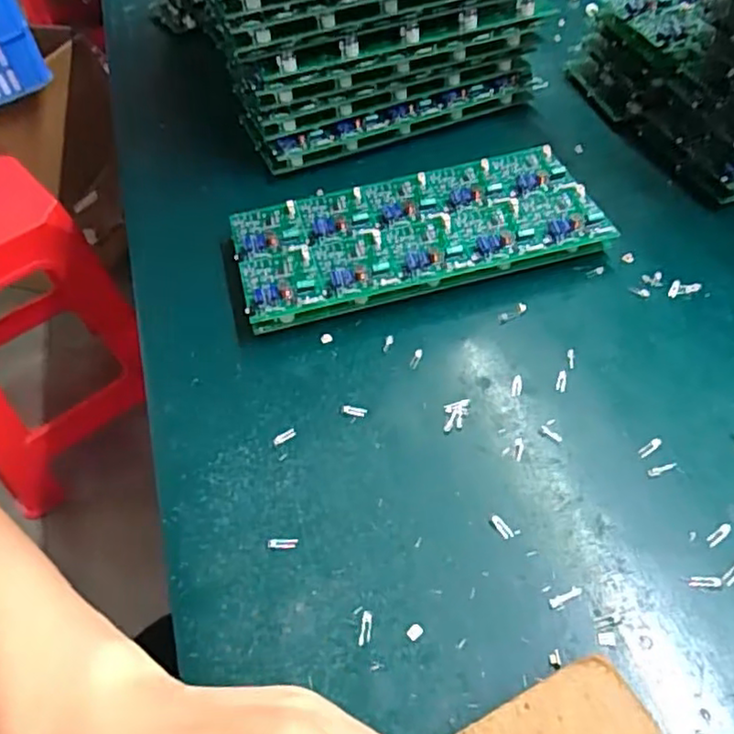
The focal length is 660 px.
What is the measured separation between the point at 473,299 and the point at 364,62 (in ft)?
0.67

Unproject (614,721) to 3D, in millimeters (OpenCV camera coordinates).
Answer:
(86, 123, 230)

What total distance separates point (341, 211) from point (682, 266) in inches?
8.52

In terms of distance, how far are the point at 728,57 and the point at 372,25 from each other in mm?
235

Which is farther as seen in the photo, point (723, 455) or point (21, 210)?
point (21, 210)

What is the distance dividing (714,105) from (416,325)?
0.26m

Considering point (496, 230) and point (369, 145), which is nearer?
point (496, 230)

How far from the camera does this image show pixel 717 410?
33.3 centimetres

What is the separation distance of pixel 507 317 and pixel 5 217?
90.7 cm

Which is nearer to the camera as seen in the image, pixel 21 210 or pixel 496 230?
pixel 496 230

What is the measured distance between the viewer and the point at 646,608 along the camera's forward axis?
27.1 centimetres

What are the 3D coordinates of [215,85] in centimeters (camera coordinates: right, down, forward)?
(-17.1, -31.8, 74.9)

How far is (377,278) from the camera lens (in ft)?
1.28

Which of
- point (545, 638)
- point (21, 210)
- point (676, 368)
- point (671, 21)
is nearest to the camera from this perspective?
point (545, 638)

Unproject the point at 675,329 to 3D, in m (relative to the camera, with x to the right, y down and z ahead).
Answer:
(0.175, -0.022, 0.375)

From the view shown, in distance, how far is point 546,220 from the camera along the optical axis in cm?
41.4

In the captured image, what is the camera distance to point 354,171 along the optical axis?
20.61 inches

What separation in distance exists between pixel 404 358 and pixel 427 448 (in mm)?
62

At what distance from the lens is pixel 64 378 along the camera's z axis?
1.56 meters

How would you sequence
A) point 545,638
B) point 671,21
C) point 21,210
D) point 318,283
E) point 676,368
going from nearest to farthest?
point 545,638
point 676,368
point 318,283
point 671,21
point 21,210

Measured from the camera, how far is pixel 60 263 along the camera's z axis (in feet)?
3.37

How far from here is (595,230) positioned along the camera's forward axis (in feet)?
1.32

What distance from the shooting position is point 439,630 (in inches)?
10.70
